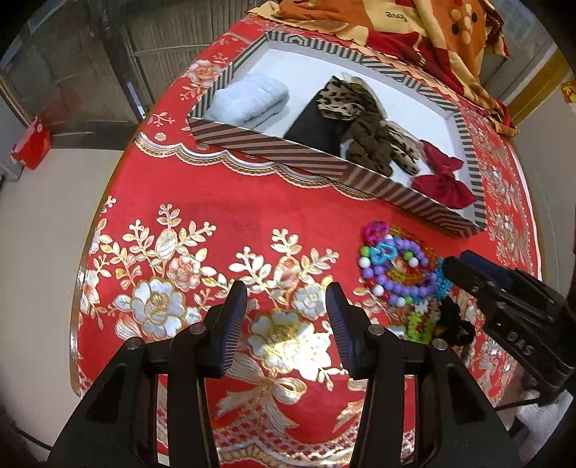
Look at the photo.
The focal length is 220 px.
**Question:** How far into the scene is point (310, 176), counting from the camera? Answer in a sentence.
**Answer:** Point (310, 176) sits about 20.1 centimeters away.

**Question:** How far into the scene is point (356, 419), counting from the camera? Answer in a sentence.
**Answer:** Point (356, 419) sits about 14.3 centimeters away.

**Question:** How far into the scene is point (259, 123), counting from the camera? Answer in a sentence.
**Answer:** Point (259, 123) sits about 20.8 centimeters away.

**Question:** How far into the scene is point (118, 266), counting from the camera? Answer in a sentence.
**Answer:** Point (118, 266) sits about 15.3 centimeters away.

